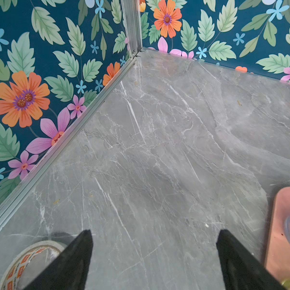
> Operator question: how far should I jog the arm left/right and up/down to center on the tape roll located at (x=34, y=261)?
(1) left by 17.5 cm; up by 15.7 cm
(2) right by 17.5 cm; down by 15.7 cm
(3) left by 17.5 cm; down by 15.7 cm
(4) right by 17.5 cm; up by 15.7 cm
(3) left by 17.5 cm; down by 15.7 cm
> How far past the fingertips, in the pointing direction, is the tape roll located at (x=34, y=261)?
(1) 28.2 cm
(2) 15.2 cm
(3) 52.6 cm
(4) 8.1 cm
(4) 8.1 cm
